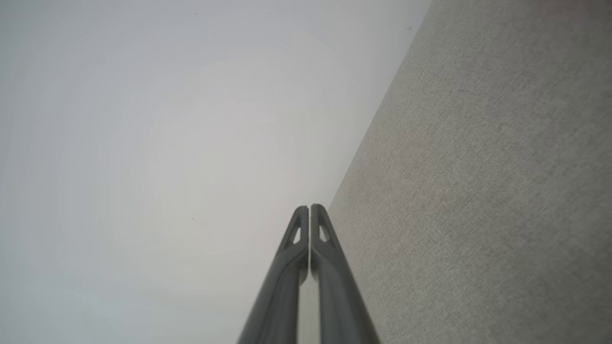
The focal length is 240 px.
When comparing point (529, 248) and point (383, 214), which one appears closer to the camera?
point (529, 248)

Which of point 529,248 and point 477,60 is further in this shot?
point 477,60

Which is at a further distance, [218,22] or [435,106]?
[218,22]

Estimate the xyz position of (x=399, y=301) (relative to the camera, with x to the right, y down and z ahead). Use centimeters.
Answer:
(8.5, 11.8, 20.8)

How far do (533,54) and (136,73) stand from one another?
0.597m

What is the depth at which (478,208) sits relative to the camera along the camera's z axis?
0.161m

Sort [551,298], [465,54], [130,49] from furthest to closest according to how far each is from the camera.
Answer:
[130,49] → [465,54] → [551,298]

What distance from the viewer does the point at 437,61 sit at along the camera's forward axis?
9.99 inches

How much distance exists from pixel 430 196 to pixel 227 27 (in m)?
0.485

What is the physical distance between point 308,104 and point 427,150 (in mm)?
369

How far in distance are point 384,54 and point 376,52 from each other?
0.064 ft

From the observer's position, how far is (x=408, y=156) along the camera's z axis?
25.3 cm

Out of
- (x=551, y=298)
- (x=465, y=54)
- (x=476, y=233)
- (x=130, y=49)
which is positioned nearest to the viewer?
(x=551, y=298)

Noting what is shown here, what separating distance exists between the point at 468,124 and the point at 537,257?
0.351ft

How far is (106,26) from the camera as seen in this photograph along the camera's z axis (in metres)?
0.419

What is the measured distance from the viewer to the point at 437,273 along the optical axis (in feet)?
0.587

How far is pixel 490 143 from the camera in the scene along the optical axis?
16.5 cm

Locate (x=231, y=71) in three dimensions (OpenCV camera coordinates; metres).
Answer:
(-0.155, -0.210, 0.493)

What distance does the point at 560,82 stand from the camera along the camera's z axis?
0.130 metres

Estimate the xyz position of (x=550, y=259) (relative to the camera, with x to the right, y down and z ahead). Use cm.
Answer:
(12.9, 4.7, 11.7)

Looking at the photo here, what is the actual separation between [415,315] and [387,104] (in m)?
0.268

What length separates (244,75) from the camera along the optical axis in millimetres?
502

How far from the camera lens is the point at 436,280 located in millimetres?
178
